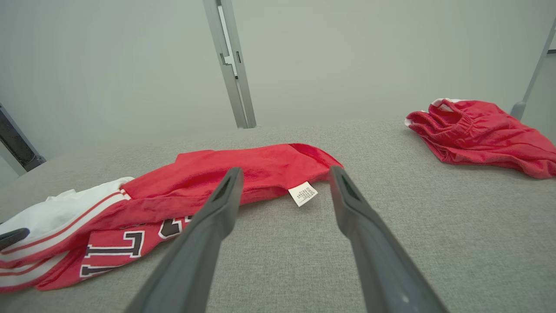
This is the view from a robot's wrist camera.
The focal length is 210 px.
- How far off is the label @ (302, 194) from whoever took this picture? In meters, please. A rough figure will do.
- roughly 0.25 m
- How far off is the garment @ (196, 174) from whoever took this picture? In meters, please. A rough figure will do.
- roughly 0.25 m
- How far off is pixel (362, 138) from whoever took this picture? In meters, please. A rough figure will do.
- roughly 0.37 m
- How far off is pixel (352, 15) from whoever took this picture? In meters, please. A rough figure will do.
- roughly 0.62 m
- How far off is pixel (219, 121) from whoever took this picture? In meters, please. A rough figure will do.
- roughly 0.82 m
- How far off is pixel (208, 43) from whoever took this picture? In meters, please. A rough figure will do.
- roughly 0.68 m
